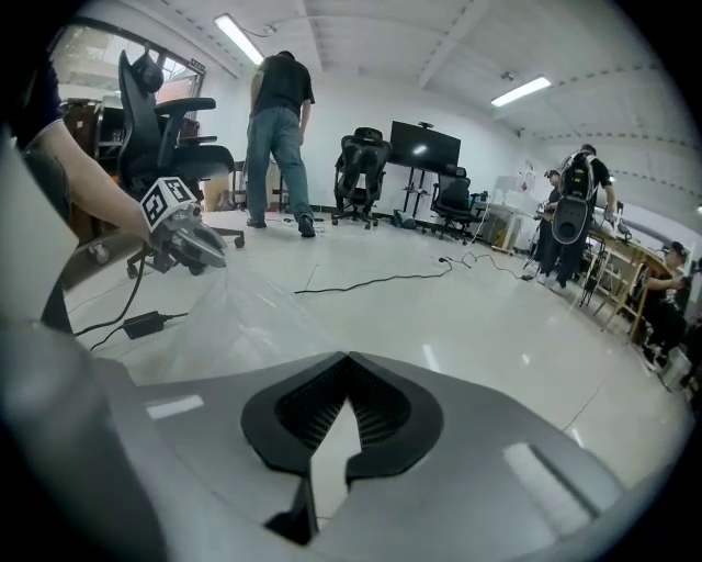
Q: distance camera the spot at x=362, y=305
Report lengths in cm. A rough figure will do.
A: 56 cm
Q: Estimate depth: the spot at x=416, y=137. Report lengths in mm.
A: 2119 mm
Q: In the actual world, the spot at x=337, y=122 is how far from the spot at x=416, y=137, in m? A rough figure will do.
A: 1.42 m
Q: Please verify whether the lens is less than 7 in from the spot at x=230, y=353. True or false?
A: false
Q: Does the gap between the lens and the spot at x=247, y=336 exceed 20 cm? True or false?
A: true
